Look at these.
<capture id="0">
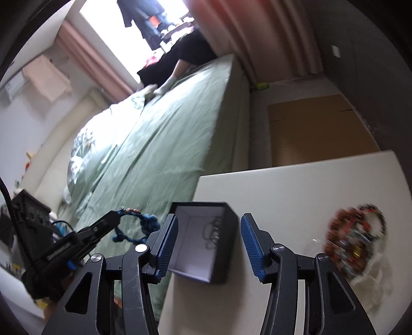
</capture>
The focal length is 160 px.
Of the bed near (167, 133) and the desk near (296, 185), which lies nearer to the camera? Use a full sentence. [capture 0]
Between the bed near (167, 133) and the desk near (296, 185), the one that comes first in depth is the desk.
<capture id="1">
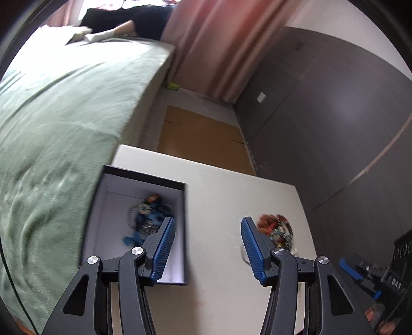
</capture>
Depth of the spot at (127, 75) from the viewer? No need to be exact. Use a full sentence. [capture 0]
Measured from the camera, the spot at (127, 75) is 149 cm away.
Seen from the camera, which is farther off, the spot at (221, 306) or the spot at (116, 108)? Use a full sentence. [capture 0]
Of the pair the spot at (221, 306) and the spot at (116, 108), the one farther out is the spot at (116, 108).
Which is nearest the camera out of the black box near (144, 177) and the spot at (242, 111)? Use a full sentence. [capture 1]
Measured from the camera, the closer of the black box near (144, 177) and the spot at (242, 111) is the black box near (144, 177).
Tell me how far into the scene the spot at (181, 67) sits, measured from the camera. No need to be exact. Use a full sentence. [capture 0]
The distance between the lens and the spot at (181, 67) is 114 cm.
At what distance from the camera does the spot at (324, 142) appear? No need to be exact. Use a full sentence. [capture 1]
In camera coordinates, the spot at (324, 142) has a depth of 62 cm.
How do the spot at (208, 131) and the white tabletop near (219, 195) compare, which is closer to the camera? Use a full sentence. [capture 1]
Comparing how far the spot at (208, 131) and the white tabletop near (219, 195) are from the camera, the nearer is the white tabletop near (219, 195).
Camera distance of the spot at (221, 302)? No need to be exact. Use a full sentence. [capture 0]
From the lens, the spot at (221, 302) is about 18 cm away.
